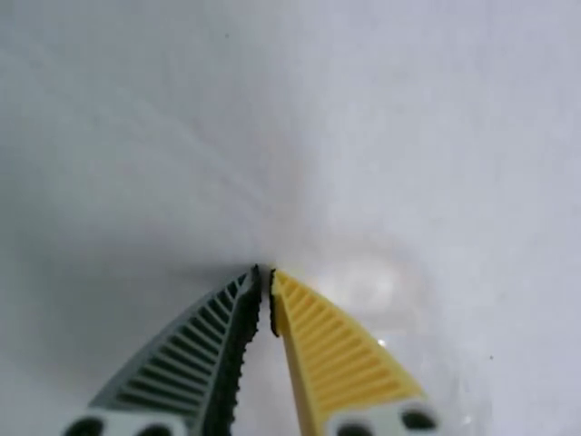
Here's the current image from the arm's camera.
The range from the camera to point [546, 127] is 118 millimeters.
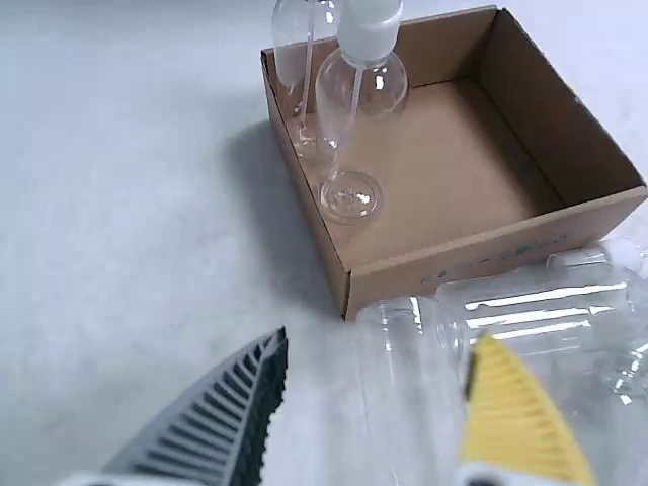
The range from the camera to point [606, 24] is 369 millimeters.
